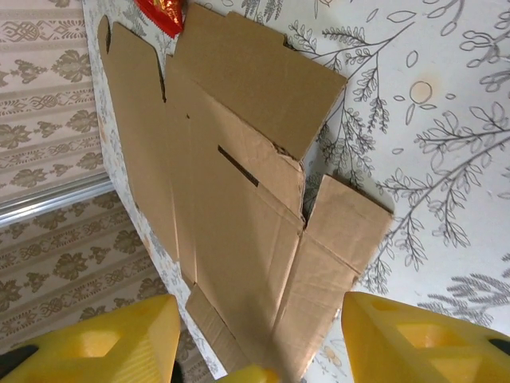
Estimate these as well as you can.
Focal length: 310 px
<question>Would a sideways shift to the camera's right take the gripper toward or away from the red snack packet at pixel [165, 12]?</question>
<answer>Away from.</answer>
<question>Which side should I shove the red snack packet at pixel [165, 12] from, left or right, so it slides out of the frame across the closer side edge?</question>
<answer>Right.</answer>
